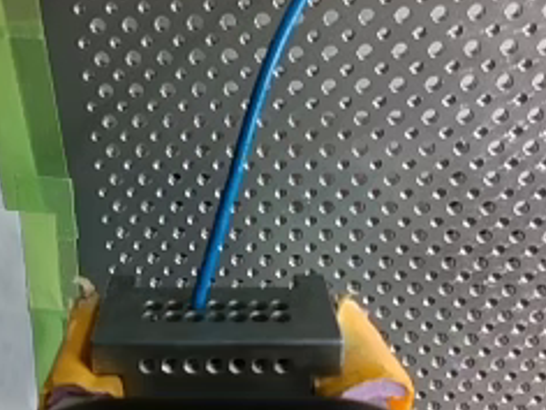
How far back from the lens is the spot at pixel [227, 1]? 41.3 cm
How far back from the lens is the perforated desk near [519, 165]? 44.8 cm
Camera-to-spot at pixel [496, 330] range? 49.7 cm
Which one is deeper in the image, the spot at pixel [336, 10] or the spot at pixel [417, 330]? the spot at pixel [417, 330]
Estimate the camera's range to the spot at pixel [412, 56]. 42.2 cm
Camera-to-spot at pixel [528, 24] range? 41.4 cm
